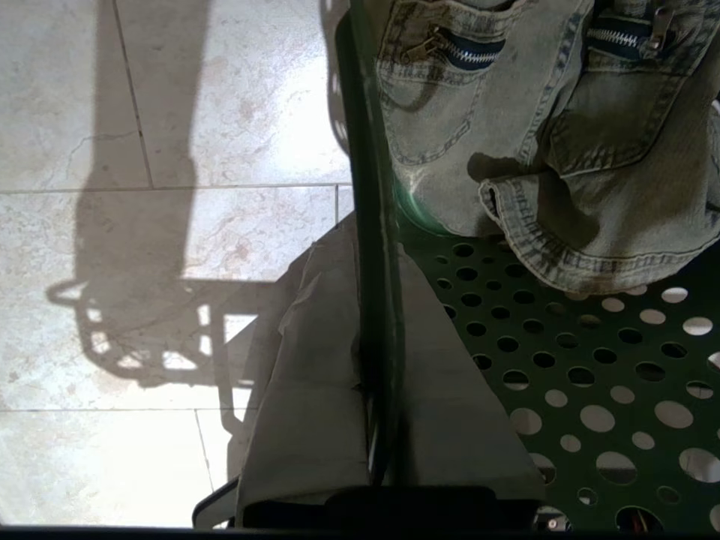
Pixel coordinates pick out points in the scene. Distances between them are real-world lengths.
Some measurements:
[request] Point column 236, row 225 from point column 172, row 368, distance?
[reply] 24.9 centimeters.
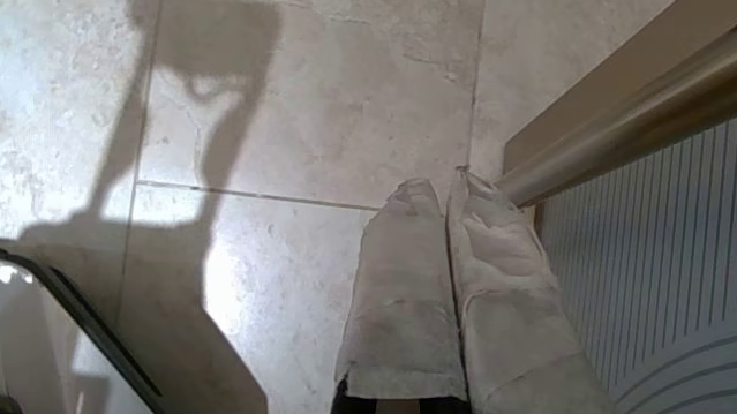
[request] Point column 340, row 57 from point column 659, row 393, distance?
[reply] 51.3 centimeters.
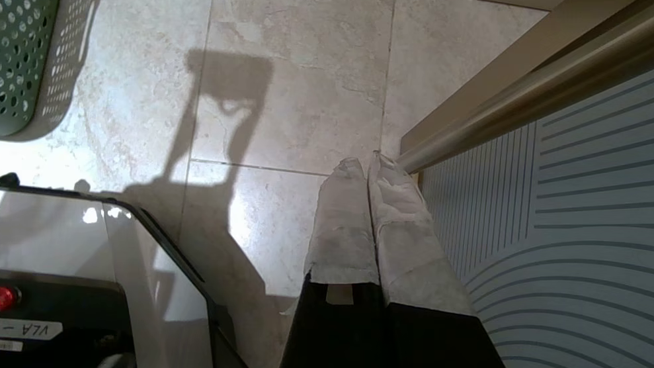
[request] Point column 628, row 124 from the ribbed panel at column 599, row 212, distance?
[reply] 5.6 centimeters.
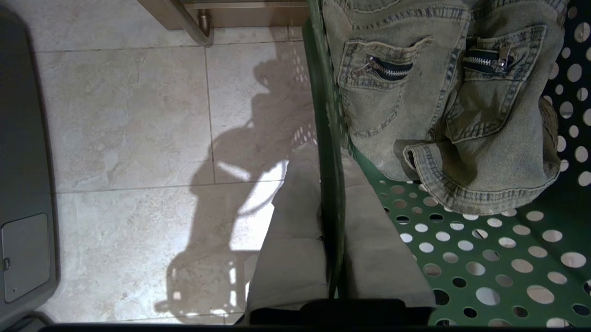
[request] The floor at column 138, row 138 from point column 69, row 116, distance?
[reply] 17.3 centimeters.
